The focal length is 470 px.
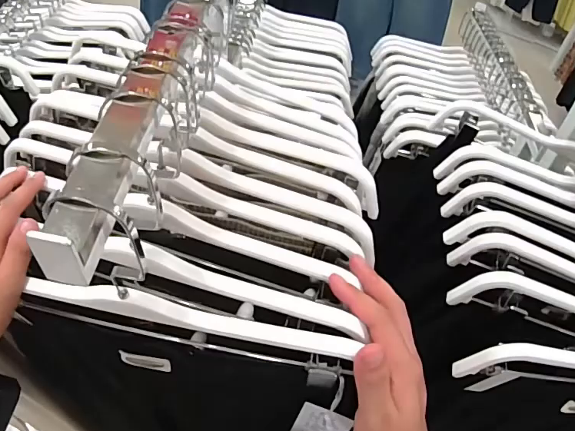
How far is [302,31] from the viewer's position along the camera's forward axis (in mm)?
866

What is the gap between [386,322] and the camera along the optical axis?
1.019 feet

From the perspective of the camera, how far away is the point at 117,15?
2.944 ft

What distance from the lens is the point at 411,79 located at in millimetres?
799

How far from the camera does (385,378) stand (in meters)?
0.285

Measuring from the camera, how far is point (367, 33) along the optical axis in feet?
7.070

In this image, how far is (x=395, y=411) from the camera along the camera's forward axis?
28.5 centimetres
